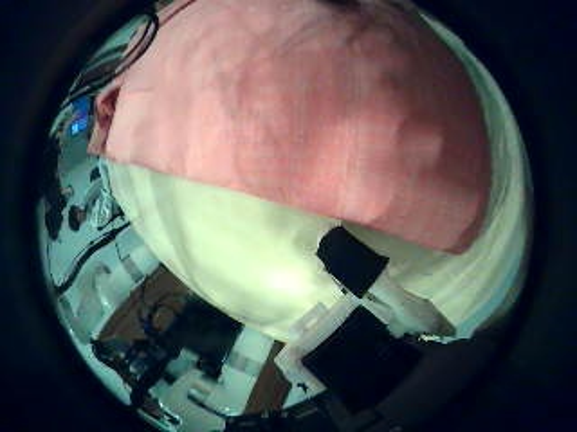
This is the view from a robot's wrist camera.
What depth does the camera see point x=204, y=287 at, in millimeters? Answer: 220 millimetres
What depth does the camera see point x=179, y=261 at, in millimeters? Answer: 210 millimetres
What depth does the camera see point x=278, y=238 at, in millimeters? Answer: 90 millimetres
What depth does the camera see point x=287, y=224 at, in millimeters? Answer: 82 millimetres
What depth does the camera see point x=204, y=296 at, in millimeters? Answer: 267 millimetres
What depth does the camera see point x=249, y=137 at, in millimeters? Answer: 64 millimetres
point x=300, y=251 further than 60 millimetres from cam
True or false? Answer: true
